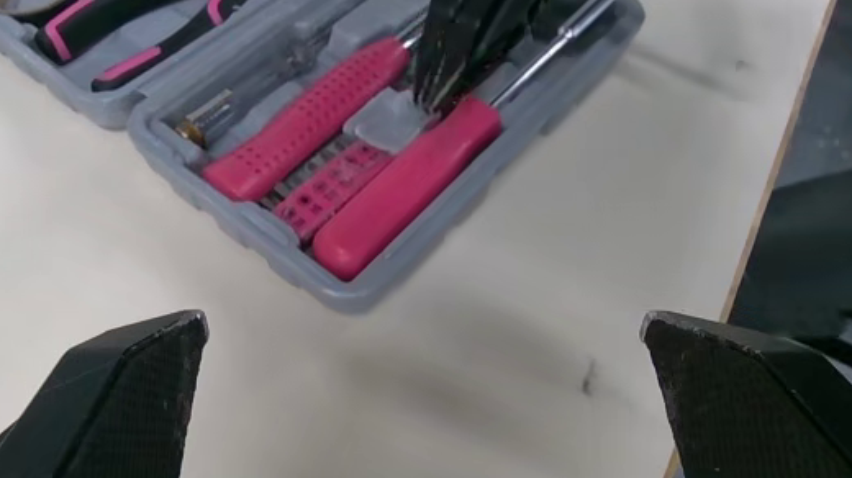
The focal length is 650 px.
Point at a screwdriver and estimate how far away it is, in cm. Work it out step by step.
Pixel: (430, 162)
Endpoints: (451, 113), (486, 148)
Size in pixels = √((486 - 451)² + (148 - 113)²) = 49 px
Physical size ≈ 1.8 cm
Distance from the camera = focal length × physical size / size in pixels = 650 × 1.8 / 49 = 23.9 cm
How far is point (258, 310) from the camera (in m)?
0.222
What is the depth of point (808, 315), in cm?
43.4
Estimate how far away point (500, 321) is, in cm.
22.3
